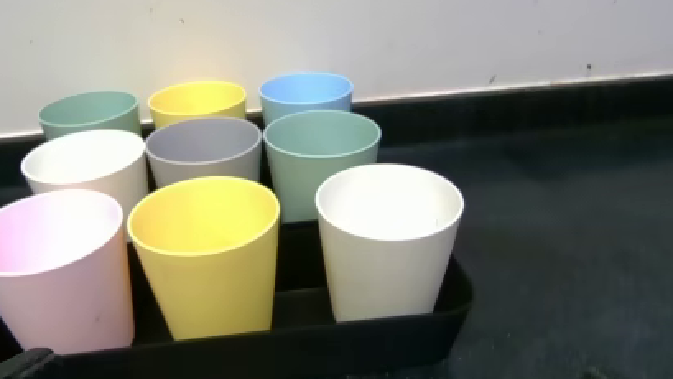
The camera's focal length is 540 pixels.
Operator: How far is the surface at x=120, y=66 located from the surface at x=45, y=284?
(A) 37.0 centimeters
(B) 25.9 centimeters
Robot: B
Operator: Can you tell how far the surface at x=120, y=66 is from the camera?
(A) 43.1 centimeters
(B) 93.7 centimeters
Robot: A
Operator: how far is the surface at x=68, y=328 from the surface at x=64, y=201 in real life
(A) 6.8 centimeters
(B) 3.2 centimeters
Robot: A
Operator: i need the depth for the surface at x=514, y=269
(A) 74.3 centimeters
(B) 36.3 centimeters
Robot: B
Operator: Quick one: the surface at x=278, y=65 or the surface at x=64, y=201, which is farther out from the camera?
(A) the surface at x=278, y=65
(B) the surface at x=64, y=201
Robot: A
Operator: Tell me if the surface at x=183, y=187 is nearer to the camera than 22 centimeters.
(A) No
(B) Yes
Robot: A
